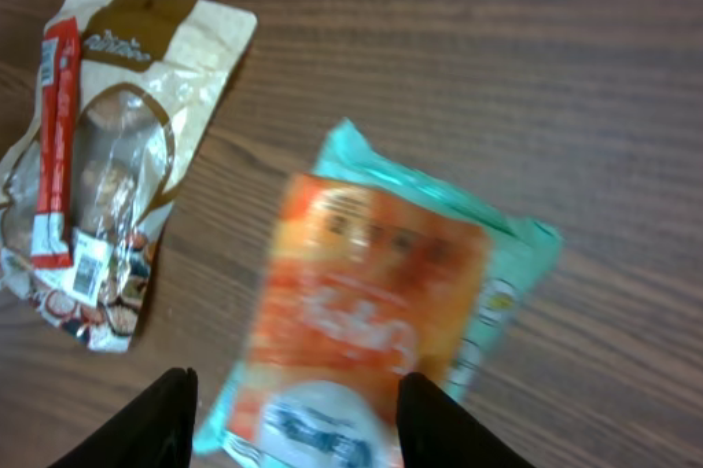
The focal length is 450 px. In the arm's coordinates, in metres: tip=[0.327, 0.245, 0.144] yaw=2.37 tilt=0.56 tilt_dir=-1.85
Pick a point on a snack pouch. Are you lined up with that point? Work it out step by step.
Snack pouch: at (301, 417)
Going straight down, the gripper lands at: (322, 370)
Gap right in the image ≈ -0.007 m
Gap up in the image ≈ -0.013 m
Image right, in the arm's axes = (cos(yaw), sin(yaw)) = (cos(2.37), sin(2.37)) = (-0.717, 0.697)
Image up, in the arm's axes = (-sin(yaw), cos(yaw)) = (-0.697, -0.717)
Move = gap right × image right + gap up × image up = -0.007 × (-0.717, 0.697) + (-0.013) × (-0.697, -0.717) = (0.014, 0.004) m
New position = tip + move = (0.327, 0.245) + (0.014, 0.004) = (0.341, 0.249) m
Distance to move = √(0.014² + 0.004²) = 0.015 m
Lined up (within 0.02 m)? 0.015 < 0.02, so yes
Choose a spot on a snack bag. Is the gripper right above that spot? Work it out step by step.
Snack bag: at (161, 44)
Going straight down, the gripper lands at: (322, 370)
Gap right in the image ≈ -0.131 m
Gap up in the image ≈ 0.161 m
Image right, in the arm's axes = (cos(yaw), sin(yaw)) = (cos(2.37), sin(2.37)) = (-0.717, 0.697)
Image up, in the arm's axes = (-sin(yaw), cos(yaw)) = (-0.697, -0.717)
Move = gap right × image right + gap up × image up = -0.131 × (-0.717, 0.697) + 0.161 × (-0.697, -0.717) = (-0.018, -0.207) m
New position = tip + move = (0.327, 0.245) + (-0.018, -0.207) = (0.309, 0.038) m
Distance to move = √((-0.018)² + (-0.207)²) = 0.208 m
Lined up (within 0.02 m)? 0.208 ≥ 0.02, so no
